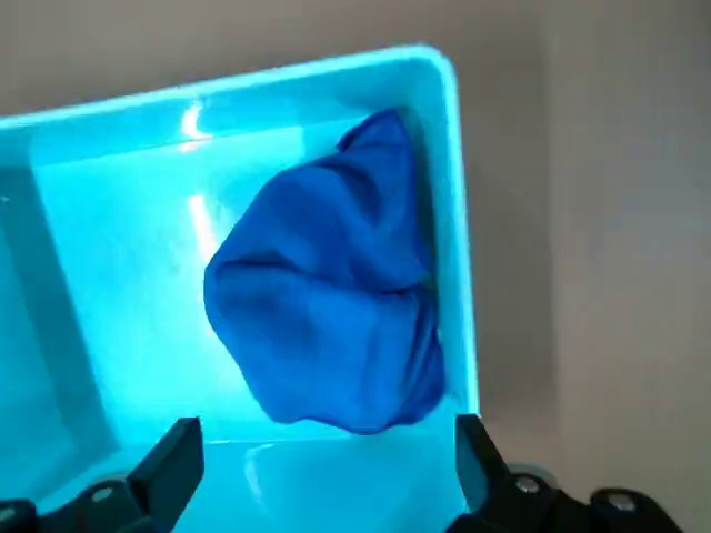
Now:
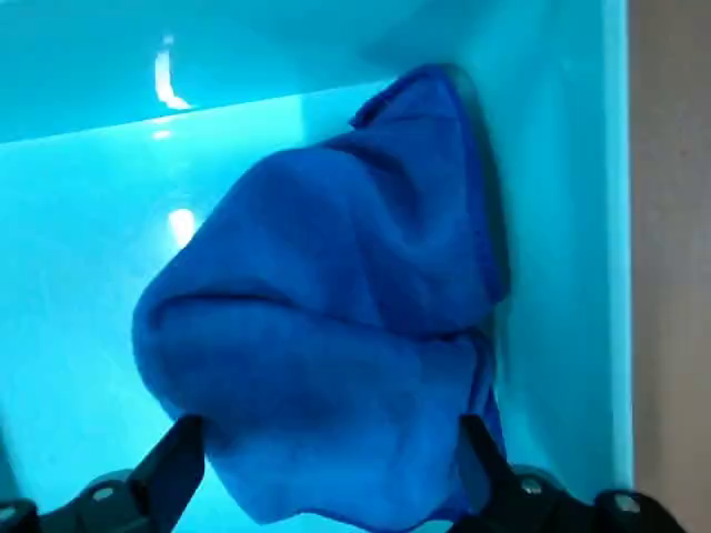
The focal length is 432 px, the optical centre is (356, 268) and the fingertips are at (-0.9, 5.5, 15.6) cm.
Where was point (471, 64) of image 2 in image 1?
[418, 109]
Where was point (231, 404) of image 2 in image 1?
[262, 337]
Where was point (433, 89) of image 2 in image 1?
[391, 125]
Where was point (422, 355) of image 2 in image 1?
[383, 305]
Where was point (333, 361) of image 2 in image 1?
[324, 307]
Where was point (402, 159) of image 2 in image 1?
[370, 173]
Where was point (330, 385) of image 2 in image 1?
[323, 322]
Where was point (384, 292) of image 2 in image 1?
[357, 263]
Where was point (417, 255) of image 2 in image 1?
[379, 240]
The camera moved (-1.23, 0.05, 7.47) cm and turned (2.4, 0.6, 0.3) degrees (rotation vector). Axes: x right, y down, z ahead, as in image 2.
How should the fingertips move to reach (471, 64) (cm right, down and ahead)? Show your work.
Match in image 1: (418, 109)
Lens distortion: small
Without the rotation = (418, 109) rotated by (-2.4, -0.6, -0.3) degrees = (412, 129)
Shift in y = 129 - 64 = 65 px
Pixels from centre = 129 - 268 = -139 px
Depth = (focal length * move down - pixels from centre * move ahead) / shift = (432 * 0.05 - (-139) * 7.47) / 65 = (21.6 - (-1038.33)) / 65 = 1059.93 / 65 = 16.3 cm
Right of the camera = (x - centre x) * depth / focal length = (471 - 356) * 16.3 / 432 = 4.3 cm
Down from the camera = (y - centre y) * depth / focal length = (64 - 268) * 16.3 / 432 = -7.7 cm
Offset = (right, down, depth) - fingertips = (4.3, -7.7, 16.3) - (-0.9, 5.5, 15.6) = (5.2, -13.2, 0.7) cm
Is that point where the fingertips would close? no
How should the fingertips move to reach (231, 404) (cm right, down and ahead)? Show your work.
Match in image 1: (262, 337)
Lens distortion: small
Without the rotation = (262, 337) rotated by (-2.4, -0.6, -0.3) degrees = (257, 356)
Shift in y = 356 - 404 = -48 px
Pixels from centre = 356 - 268 = 88 px
Depth = (focal length * move down - pixels from centre * move ahead) / shift = (432 * 0.05 - 88 * 7.47) / (-48) = (21.6 - 657.36) / (-48) = -635.76 / (-48) = 13.2 cm
Right of the camera = (x - centre x) * depth / focal length = (231 - 356) * 13.2 / 432 = -3.8 cm
Down from the camera = (y - centre y) * depth / focal length = (404 - 268) * 13.2 / 432 = 4.2 cm
Offset = (right, down, depth) - fingertips = (-3.8, 4.2, 13.2) - (-0.9, 5.5, 15.6) = (-2.9, -1.3, -2.4) cm
Is that point where the fingertips would close? maybe
